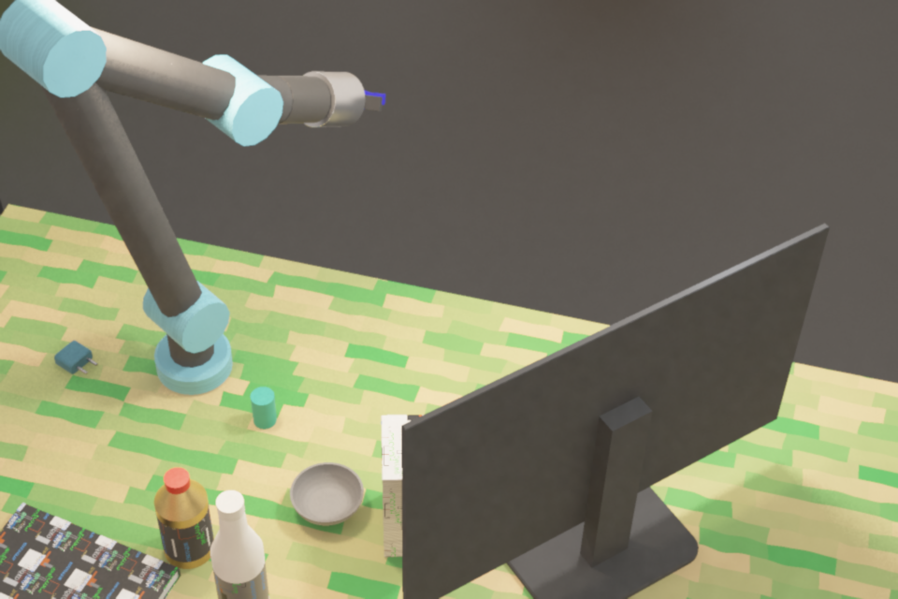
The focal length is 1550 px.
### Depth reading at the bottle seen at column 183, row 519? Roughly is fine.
About 1.8 m

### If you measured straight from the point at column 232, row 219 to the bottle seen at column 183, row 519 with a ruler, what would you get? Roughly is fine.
About 1.5 m

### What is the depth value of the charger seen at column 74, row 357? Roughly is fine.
About 2.1 m

